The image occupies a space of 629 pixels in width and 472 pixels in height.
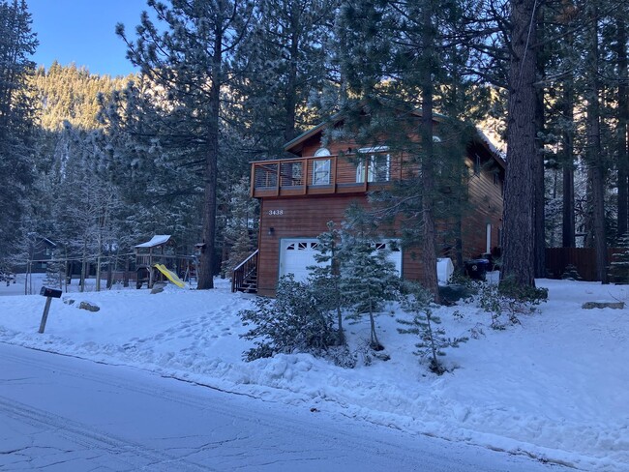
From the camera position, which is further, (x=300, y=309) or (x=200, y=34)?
(x=200, y=34)

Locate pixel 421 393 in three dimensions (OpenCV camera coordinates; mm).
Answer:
(1521, 2236, 6934)

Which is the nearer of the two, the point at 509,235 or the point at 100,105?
the point at 509,235

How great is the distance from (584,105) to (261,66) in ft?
38.1

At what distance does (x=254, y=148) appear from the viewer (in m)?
21.5

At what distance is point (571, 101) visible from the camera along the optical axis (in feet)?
56.2

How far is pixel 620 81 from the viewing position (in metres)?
11.3

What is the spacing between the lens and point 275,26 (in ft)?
70.6

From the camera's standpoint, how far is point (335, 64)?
11211 millimetres

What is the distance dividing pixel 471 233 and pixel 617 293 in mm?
4550

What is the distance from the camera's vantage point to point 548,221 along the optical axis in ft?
105

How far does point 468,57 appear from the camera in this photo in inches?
468

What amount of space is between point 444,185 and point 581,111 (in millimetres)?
7152

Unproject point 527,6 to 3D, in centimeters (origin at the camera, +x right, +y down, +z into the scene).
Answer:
(498, -536, 1138)

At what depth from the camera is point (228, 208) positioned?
41562mm

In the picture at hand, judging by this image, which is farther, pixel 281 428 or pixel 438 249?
pixel 438 249

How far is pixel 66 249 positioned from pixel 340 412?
39415 millimetres

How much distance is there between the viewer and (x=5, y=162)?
2833cm

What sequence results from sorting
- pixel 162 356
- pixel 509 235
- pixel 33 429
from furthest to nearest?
pixel 509 235, pixel 162 356, pixel 33 429

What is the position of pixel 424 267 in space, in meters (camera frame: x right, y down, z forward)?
(2.63, 0.75, 11.69)

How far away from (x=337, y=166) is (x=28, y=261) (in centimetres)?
1868

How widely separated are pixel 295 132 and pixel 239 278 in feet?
24.9

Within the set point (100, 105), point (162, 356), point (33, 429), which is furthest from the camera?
point (100, 105)
